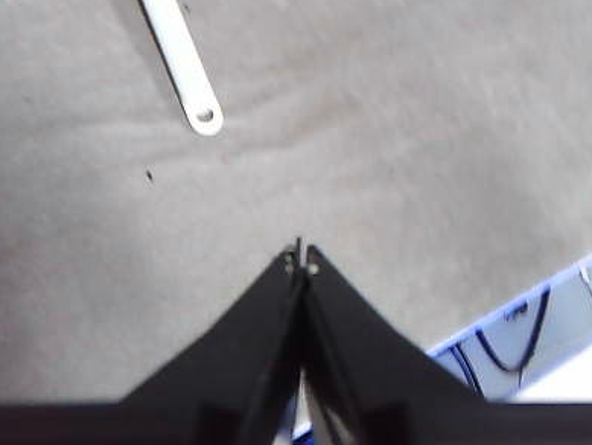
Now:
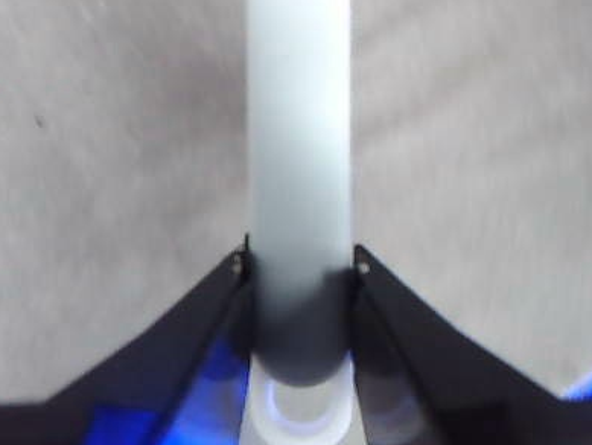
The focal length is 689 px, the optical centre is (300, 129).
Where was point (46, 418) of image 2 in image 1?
on the gripper
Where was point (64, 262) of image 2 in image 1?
out of view
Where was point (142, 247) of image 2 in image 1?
[17, 201]
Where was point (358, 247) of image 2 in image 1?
on the gripper
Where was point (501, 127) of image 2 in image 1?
[347, 164]
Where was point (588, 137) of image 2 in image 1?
[409, 186]
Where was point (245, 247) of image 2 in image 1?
on the gripper
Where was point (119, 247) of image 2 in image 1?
out of view
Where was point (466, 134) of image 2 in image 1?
[319, 164]
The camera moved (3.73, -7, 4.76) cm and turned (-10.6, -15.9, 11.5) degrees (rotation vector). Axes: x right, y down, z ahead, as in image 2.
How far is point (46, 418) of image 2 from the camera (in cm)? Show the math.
In image 1: it moves with the camera, so can't triangulate
Estimated depth: about 5.6 cm
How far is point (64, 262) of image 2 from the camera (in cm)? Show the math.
In image 1: out of view, so can't triangulate
Estimated depth: about 33.0 cm
